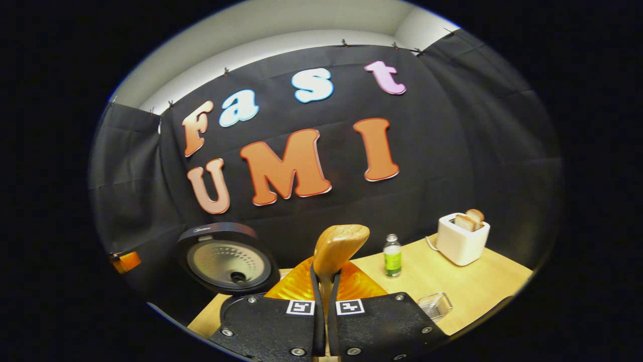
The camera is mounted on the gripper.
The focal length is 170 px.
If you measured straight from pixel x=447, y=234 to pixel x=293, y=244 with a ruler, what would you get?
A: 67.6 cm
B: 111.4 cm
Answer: A
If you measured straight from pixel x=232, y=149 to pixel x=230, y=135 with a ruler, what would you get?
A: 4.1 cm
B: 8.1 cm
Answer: B
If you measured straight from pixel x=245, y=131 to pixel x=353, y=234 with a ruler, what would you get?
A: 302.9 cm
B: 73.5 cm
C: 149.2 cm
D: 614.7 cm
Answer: B
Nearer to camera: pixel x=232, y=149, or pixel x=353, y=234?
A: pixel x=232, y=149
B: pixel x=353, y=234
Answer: B
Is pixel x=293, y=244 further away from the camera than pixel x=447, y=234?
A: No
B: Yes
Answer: B
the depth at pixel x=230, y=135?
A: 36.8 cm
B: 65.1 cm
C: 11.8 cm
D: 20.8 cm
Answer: B
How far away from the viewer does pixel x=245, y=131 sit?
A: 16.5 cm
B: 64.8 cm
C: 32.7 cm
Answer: B
